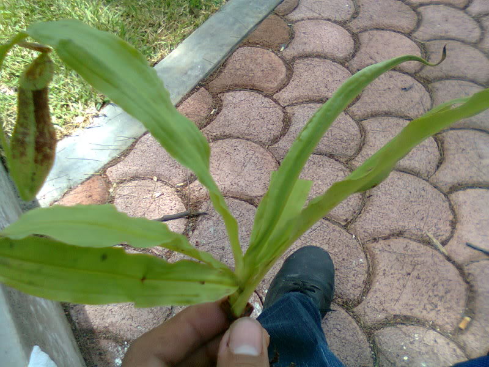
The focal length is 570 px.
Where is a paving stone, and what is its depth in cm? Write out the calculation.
Location: (413, 285)
Endpoints: (373, 268), (464, 303)
Size in pixels = sqrt((464 - 373)^2 + (303 - 268)^2) = 97 px
Physical size: about 14.9 cm
Depth = focal length * physical size / size in pixels = 570 * 14.9 / 97 = 87.6 cm
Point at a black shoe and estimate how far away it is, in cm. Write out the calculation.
Location: (305, 278)
Endpoints: (266, 293), (334, 268)
Size in pixels = sqrt((334 - 266)^2 + (293 - 268)^2) = 72 px
Physical size: about 10.9 cm
Depth = focal length * physical size / size in pixels = 570 * 10.9 / 72 = 86.3 cm
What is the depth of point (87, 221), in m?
0.486
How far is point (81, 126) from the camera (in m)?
1.012
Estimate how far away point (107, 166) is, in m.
0.976
